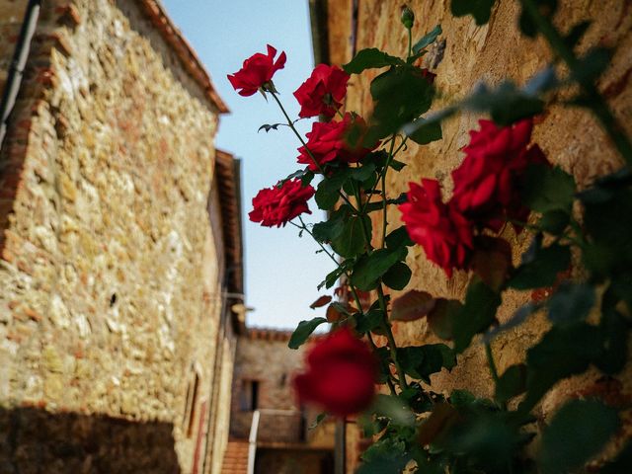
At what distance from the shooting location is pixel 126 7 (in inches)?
172

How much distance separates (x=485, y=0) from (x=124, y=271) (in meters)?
3.94

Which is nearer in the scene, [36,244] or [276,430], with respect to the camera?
[36,244]

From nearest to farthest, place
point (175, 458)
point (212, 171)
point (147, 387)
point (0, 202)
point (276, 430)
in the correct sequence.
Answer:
point (0, 202) → point (147, 387) → point (175, 458) → point (212, 171) → point (276, 430)

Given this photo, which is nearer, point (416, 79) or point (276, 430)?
point (416, 79)

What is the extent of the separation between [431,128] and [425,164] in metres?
0.68

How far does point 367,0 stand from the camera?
10.2ft

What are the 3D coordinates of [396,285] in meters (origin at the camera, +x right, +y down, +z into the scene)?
(0.17, 0.10, 1.03)

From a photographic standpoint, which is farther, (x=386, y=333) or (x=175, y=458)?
(x=175, y=458)

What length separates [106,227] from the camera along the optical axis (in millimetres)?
3801

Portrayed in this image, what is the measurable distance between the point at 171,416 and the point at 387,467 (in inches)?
209

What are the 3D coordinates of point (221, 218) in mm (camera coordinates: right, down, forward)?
(-1736, -336, 9047)

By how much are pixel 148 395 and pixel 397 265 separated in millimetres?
4317

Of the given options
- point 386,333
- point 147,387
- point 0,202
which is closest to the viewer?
point 386,333

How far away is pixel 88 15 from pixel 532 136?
3.58 m

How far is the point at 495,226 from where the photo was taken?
1.96 feet

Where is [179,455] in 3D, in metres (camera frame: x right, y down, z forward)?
(-1.64, 2.63, 5.90)

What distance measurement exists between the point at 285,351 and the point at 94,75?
1296 cm

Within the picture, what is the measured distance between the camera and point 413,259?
5.81 feet

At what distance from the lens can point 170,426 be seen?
17.8ft

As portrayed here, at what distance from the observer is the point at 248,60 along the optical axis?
3.76 ft

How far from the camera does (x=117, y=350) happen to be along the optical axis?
3990mm

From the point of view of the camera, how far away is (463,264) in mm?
582
